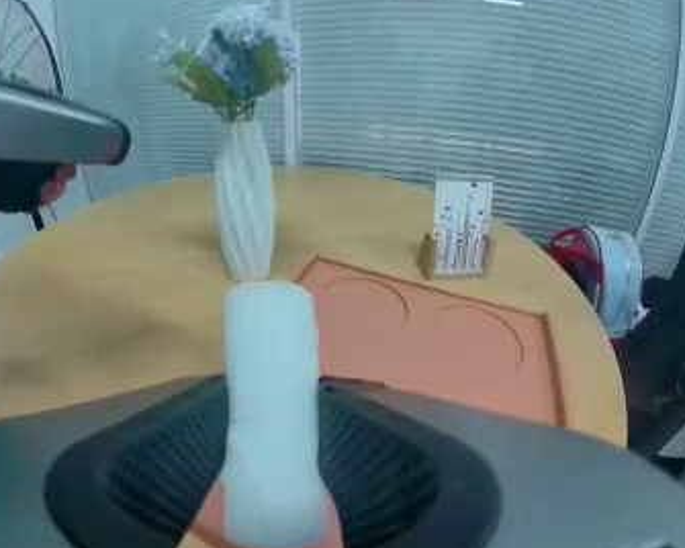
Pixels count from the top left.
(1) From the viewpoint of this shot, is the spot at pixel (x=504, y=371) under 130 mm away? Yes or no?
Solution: no
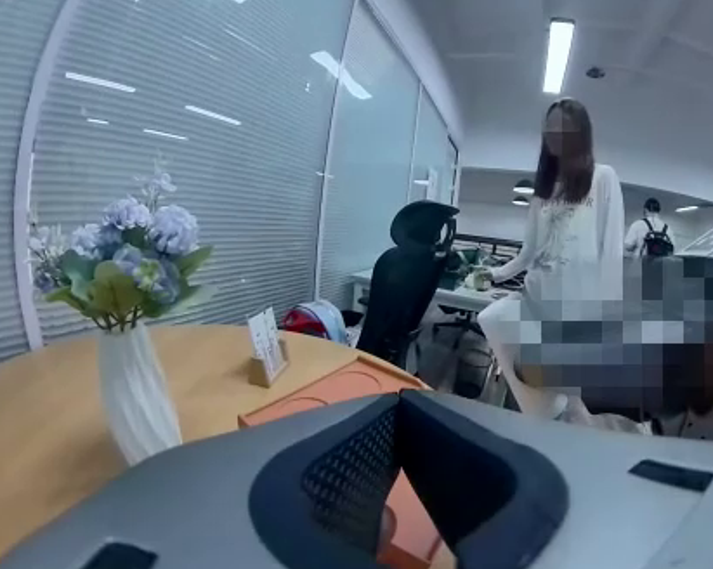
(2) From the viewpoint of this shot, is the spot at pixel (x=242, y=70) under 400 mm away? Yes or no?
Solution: no
